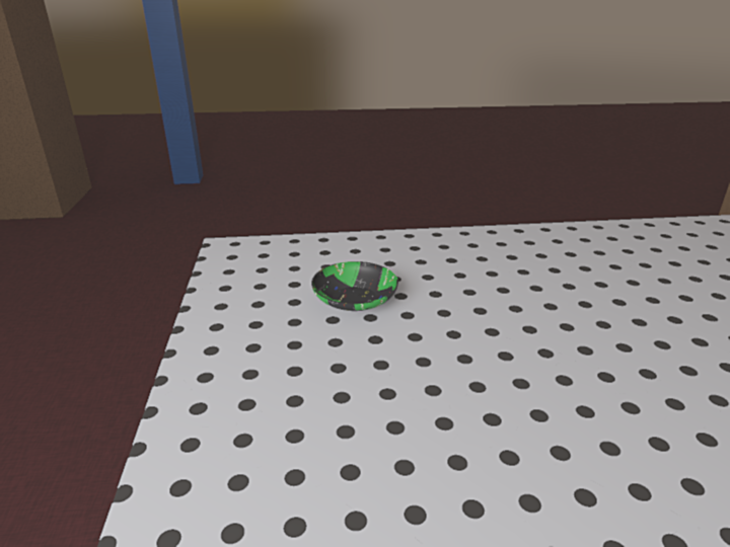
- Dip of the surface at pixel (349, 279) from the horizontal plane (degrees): 34
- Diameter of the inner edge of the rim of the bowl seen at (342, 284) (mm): 88
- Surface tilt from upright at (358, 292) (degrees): 90
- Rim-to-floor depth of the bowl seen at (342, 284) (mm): 20
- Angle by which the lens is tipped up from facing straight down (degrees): 61
